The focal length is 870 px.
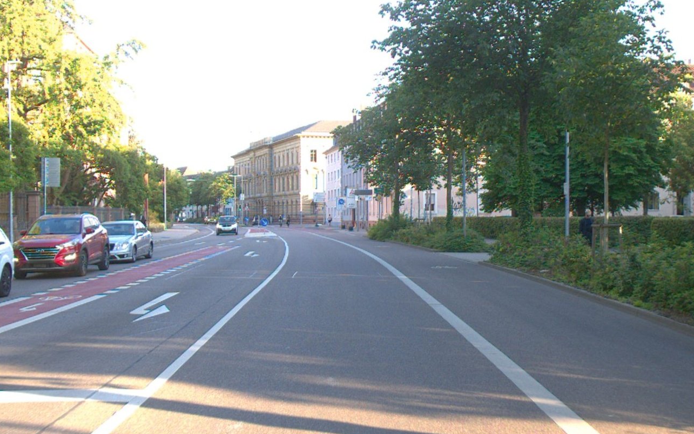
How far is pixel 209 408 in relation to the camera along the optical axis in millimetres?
7081

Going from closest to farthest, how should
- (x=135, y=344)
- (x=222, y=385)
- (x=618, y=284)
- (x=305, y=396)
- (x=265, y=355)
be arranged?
(x=305, y=396), (x=222, y=385), (x=265, y=355), (x=135, y=344), (x=618, y=284)

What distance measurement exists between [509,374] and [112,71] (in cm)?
5046

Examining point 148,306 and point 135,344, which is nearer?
point 135,344

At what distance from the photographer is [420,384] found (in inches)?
320

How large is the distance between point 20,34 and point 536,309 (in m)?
44.4

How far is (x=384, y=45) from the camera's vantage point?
2586 centimetres

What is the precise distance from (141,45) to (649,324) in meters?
48.6

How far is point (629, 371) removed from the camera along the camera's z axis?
9.00 meters

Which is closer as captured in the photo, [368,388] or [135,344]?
[368,388]

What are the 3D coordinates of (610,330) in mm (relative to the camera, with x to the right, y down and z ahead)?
(3699, 1519, 12170)

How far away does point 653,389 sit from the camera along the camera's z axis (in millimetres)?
8062

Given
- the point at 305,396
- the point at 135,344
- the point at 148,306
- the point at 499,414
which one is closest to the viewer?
the point at 499,414

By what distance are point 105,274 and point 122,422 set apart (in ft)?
61.6

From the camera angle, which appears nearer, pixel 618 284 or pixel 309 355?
pixel 309 355

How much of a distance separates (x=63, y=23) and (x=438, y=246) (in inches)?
1296

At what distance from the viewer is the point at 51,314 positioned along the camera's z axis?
1465 cm

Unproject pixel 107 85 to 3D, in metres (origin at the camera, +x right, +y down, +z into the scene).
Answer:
(-14.28, -7.50, 52.44)

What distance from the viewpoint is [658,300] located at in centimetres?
1439

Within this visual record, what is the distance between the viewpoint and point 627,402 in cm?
745

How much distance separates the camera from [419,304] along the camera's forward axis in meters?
15.5

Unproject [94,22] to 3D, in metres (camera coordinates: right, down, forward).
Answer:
(-16.64, -12.23, 57.93)

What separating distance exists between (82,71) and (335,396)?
149 feet
